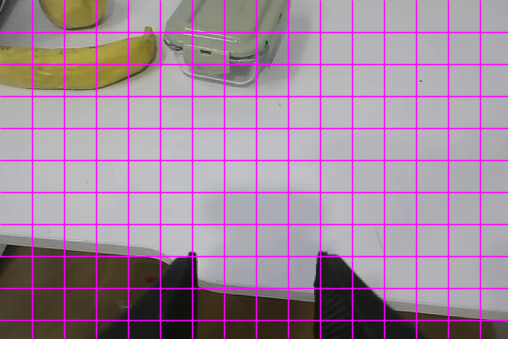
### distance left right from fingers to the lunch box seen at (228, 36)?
left 1.8 centimetres

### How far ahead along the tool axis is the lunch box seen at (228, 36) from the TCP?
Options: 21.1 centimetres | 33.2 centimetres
33.2 centimetres

